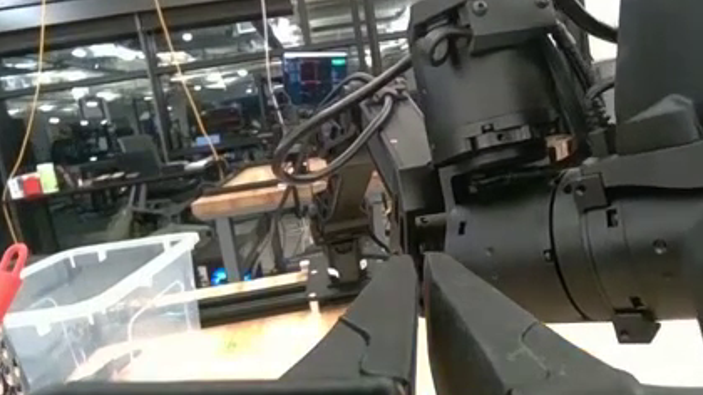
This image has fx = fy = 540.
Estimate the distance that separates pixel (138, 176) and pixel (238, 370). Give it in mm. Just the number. 4568
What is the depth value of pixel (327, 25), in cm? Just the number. 466.4
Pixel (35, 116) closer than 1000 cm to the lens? Yes
